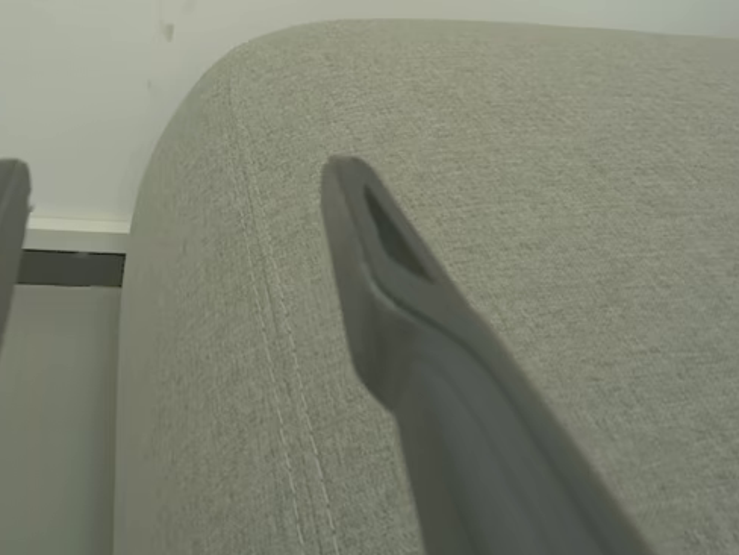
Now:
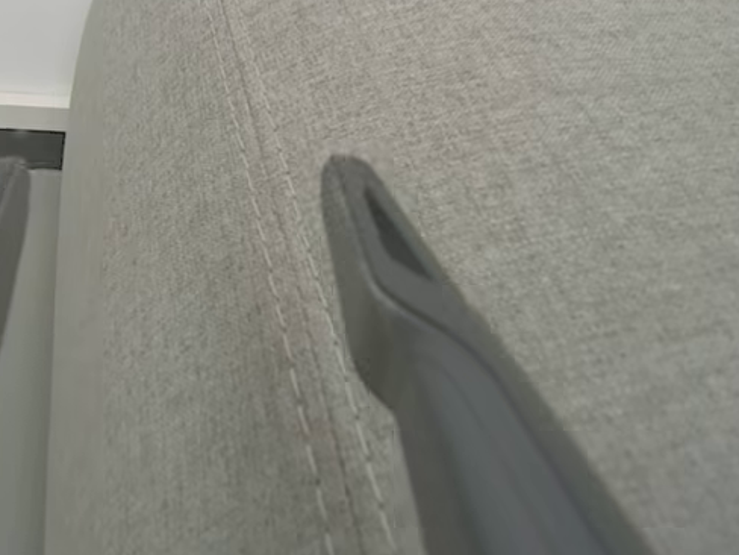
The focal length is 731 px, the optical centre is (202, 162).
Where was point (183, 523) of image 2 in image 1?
out of view
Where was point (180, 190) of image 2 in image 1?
[220, 356]
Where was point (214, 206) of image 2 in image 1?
[243, 373]
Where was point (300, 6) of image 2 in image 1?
[306, 216]
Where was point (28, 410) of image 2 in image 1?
[87, 510]
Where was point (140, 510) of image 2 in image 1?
out of view
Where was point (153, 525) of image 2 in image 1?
out of view
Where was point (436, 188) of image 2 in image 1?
hidden
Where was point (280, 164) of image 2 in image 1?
[289, 346]
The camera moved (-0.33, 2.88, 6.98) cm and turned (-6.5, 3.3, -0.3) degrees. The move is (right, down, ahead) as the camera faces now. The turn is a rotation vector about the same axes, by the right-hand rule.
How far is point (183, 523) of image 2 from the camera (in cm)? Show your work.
In image 1: out of view, so can't triangulate
Estimated depth: about 12.0 cm
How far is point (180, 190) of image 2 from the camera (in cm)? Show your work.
In image 1: (220, 356)
Lens distortion: small
Without the rotation = (220, 356) rotated by (6.5, -3.3, 0.3) degrees = (177, 269)
Disparity in y = 269 - 190 = 79 px
Pixels from centre = 269 - 162 = 107 px
Depth = (focal length * move down - pixels from centre * move ahead) / disparity = (731 * 2.88 - 107 * 6.98) / 79 = (2105.28 - 746.86) / 79 = 1358.42 / 79 = 17.2 cm
